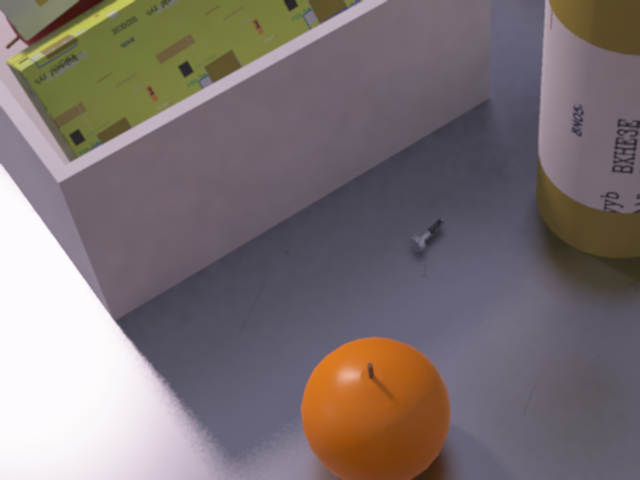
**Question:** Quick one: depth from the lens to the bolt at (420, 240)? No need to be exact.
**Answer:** approx. 73 centimetres

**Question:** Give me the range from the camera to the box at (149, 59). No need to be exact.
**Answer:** approx. 70 centimetres

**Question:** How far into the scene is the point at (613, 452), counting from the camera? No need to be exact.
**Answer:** approx. 66 centimetres

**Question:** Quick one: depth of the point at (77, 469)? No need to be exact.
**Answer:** approx. 68 centimetres

